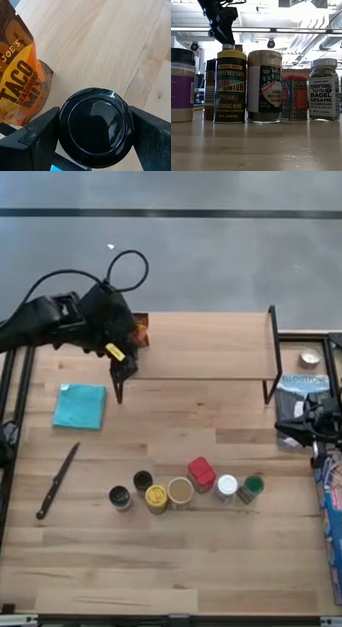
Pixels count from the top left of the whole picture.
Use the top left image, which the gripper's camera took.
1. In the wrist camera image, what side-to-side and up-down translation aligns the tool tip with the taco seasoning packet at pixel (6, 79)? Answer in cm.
Translate 6.2 centimeters to the left and 2.1 centimeters up.
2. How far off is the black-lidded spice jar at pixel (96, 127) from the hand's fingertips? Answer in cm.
roughly 2.2 centimeters
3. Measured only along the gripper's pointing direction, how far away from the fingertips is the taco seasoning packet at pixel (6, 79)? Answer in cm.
Still 1.1 centimeters.
